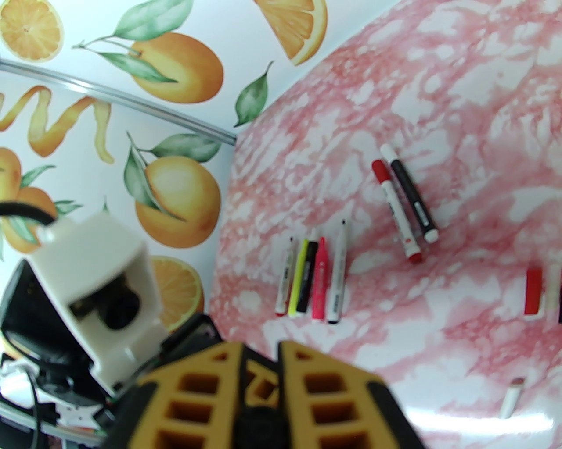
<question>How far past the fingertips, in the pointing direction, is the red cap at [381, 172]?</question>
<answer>264 millimeters forward.</answer>
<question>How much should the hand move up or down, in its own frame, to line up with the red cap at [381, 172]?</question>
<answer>You'd move 27 millimeters down.</answer>
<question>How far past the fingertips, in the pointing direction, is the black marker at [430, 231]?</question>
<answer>161 millimeters forward.</answer>
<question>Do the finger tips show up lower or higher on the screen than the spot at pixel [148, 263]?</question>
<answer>In the image, the finger tips appear lower than the spot at pixel [148, 263].</answer>
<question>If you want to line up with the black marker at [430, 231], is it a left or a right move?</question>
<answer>I'd say right.</answer>
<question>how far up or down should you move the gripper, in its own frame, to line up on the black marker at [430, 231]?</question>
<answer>It's 51 millimeters down.</answer>
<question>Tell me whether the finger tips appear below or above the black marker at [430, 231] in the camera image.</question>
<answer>The finger tips appear below the black marker at [430, 231] in the camera image.</answer>
